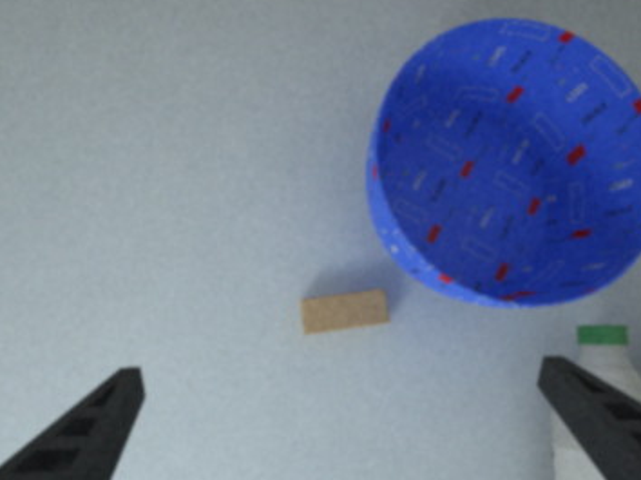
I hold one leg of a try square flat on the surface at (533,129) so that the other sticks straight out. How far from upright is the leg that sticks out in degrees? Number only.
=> 71
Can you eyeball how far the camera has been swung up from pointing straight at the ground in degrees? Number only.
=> 14
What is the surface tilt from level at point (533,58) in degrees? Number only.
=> 83
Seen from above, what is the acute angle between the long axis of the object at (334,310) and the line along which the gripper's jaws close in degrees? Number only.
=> 7
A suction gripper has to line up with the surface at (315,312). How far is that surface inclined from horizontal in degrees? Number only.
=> 0
